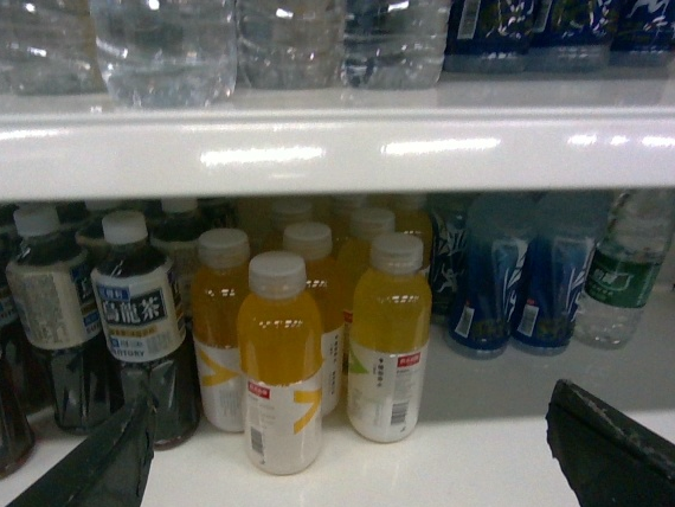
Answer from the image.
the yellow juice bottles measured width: 6.1 centimetres.
